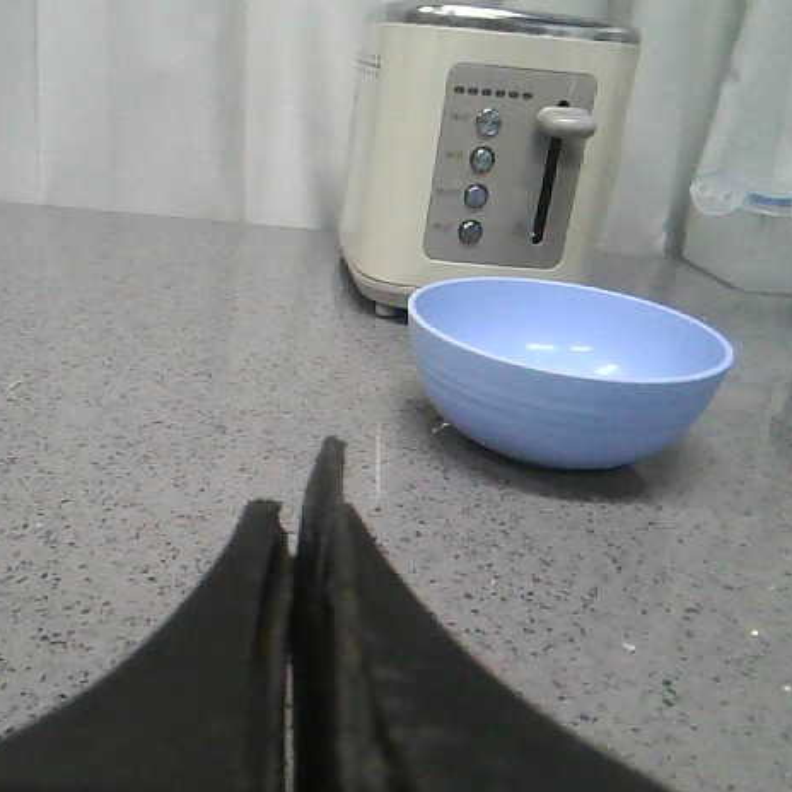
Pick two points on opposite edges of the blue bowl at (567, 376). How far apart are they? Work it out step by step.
Physical size ≈ 11.3 cm
Edges: (413, 351), (709, 400)
Size in pixels = √((709 - 413)² + (400 - 351)²) = 300 px
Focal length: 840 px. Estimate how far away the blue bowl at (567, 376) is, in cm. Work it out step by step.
Distance from the camera = focal length · physical size / size in pixels = 840 · 11.3 / 300 = 31.6 cm
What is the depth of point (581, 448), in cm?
32.0
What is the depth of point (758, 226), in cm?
65.1
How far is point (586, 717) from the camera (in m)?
0.224
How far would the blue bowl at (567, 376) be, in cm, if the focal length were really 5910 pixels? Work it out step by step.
Distance from the camera = focal length · physical size / size in pixels = 5910 · 11.3 / 300 = 222.6 cm
